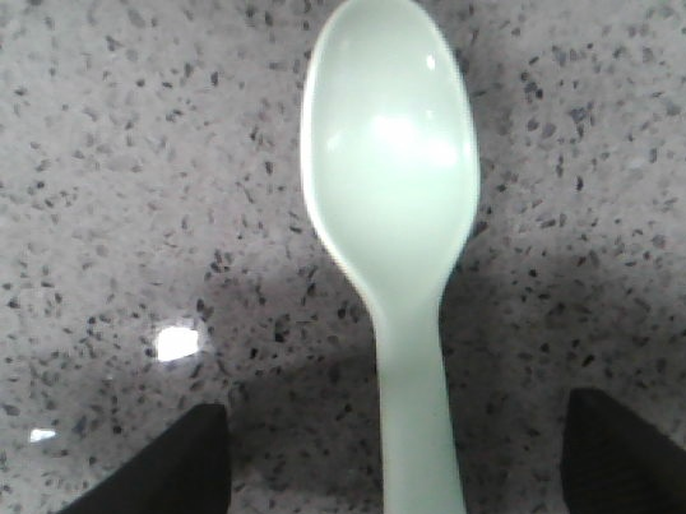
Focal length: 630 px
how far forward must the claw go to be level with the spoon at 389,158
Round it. 0.02 metres more.
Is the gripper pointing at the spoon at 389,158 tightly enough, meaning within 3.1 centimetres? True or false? false
